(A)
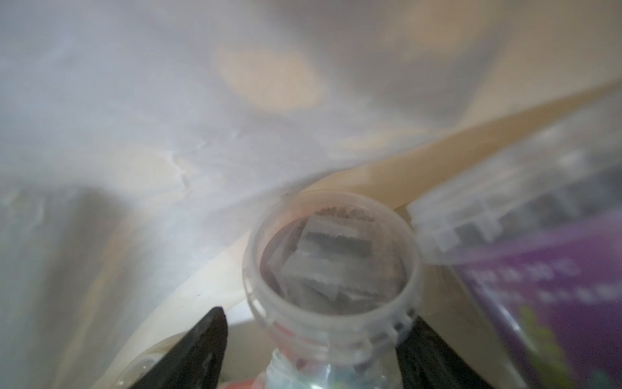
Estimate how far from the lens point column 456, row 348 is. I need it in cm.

12.1 centimeters

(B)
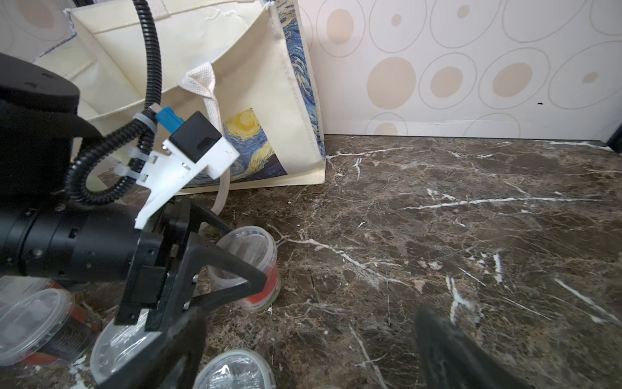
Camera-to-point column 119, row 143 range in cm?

14.2 centimeters

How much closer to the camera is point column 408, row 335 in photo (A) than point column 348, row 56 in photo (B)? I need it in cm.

40.4 centimeters

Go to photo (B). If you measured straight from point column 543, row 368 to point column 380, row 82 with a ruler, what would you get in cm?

48.9 centimeters

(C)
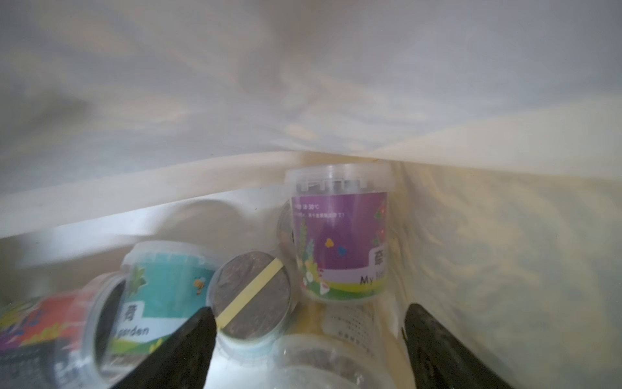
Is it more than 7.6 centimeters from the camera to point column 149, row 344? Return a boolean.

True

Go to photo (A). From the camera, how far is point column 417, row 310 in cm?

10.8 centimeters

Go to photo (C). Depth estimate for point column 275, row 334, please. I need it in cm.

13.4 centimeters

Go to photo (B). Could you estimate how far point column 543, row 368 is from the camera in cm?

19.8 centimeters

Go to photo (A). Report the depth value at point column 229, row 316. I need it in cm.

13.7 centimeters

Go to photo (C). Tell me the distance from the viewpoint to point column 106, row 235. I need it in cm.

17.8 centimeters

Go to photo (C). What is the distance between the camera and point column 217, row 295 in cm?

13.9 centimeters

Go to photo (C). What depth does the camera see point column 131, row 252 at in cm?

14.7 centimeters

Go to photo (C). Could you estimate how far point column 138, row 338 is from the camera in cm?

12.6 centimeters

